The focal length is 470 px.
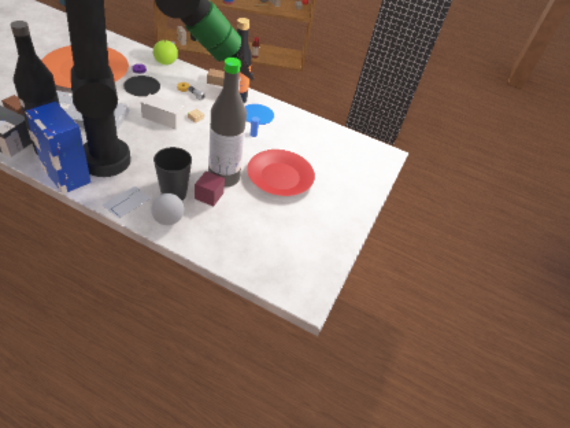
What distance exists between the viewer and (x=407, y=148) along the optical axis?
2488 millimetres

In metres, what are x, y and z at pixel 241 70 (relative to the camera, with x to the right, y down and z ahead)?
(-0.093, -0.306, 0.994)

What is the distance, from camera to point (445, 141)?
2582 mm

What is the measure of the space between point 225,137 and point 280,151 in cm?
22.7

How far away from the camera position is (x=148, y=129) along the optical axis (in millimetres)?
1182

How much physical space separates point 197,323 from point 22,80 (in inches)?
38.66

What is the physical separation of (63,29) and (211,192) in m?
0.872

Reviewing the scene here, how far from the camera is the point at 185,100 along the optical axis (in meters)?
1.288

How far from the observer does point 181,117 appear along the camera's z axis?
120.0 cm

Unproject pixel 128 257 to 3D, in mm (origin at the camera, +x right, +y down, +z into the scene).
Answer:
(-595, 163, 1766)

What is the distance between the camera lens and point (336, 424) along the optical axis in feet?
4.824

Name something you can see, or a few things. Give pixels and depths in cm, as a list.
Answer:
- card (126, 202): 100.8 cm
- block (208, 188): 100.7 cm
- bottle (228, 128): 95.9 cm

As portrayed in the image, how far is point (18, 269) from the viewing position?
1661mm

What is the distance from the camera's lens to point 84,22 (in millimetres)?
807

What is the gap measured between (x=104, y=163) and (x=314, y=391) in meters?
0.981
